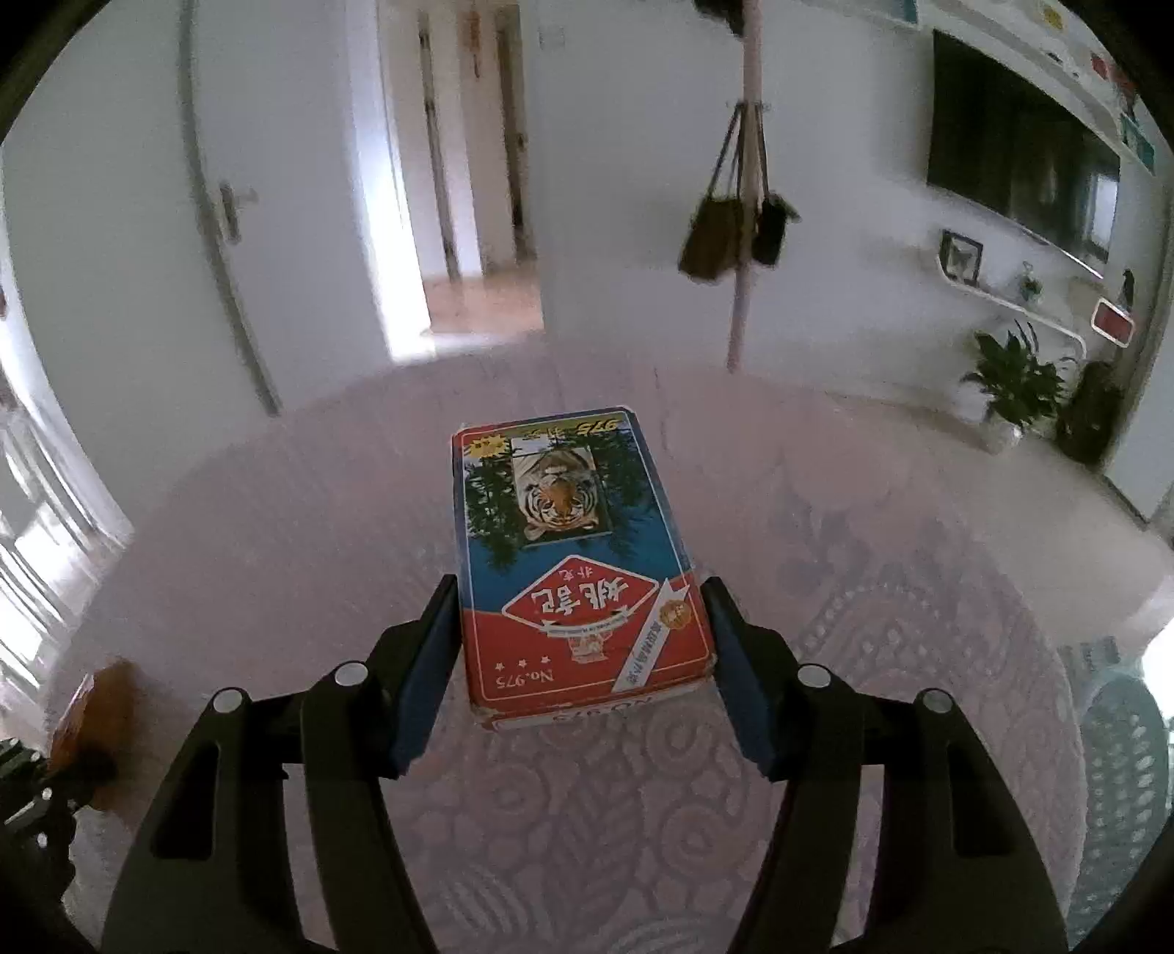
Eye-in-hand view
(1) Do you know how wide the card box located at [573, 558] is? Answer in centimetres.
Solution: 5.5 cm.
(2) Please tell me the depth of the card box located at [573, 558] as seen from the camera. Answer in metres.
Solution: 0.108 m.
